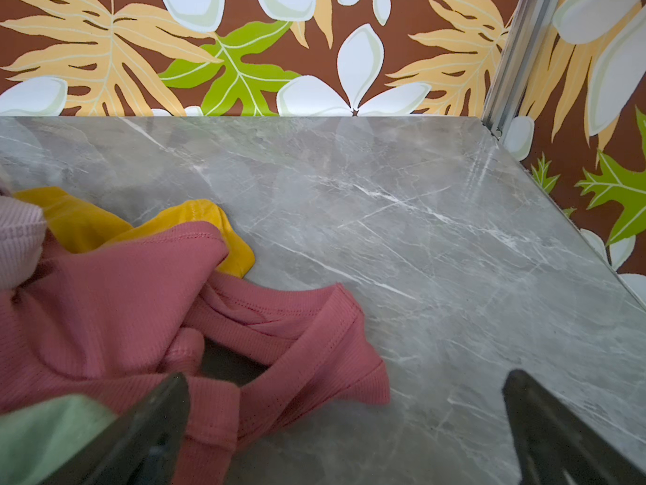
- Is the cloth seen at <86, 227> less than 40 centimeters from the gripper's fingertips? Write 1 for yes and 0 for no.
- 1
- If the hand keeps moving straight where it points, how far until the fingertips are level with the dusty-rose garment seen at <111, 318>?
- ~4 centimeters
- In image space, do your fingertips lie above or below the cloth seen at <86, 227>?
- below
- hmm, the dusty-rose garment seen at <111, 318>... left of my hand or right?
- left
